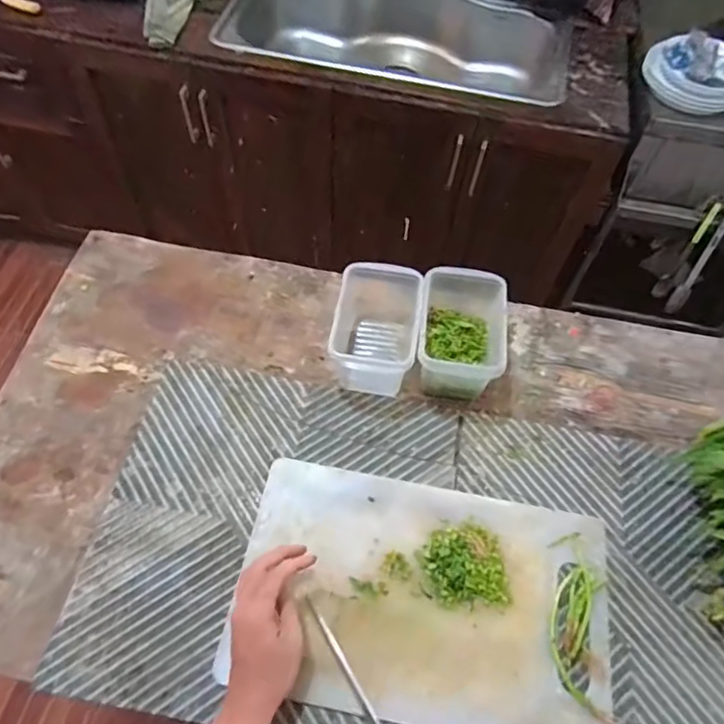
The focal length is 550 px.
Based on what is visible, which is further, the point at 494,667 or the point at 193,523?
the point at 193,523

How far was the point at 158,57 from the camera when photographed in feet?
4.325

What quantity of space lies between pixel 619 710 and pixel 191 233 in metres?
1.616

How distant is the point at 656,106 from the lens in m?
1.207

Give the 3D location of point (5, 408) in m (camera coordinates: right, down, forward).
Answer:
(-0.457, 0.061, 0.704)

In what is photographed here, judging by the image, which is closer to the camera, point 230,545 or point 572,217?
point 230,545

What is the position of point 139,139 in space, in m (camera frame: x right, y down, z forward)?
(-0.594, -0.587, 1.507)

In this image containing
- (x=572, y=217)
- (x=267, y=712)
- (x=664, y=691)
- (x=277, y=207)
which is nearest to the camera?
(x=267, y=712)

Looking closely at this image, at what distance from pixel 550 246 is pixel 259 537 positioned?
3.797 ft

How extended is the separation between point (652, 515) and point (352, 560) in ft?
1.187

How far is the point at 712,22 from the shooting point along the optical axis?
4.877 ft

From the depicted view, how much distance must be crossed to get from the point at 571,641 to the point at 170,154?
1.483m

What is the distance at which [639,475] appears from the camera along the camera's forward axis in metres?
0.678

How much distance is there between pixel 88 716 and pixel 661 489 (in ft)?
4.511

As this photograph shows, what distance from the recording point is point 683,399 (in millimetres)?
745

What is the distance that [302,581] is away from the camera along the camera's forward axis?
0.593m

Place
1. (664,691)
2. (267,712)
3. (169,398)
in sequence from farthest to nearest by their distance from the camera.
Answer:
(169,398) → (664,691) → (267,712)

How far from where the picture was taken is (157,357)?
75.9 centimetres

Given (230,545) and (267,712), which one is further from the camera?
(230,545)

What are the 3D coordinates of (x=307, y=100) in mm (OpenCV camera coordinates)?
(-128, -610, 1338)

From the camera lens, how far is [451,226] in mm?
1466

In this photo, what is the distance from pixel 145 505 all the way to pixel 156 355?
0.218m

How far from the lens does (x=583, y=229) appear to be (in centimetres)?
143.7
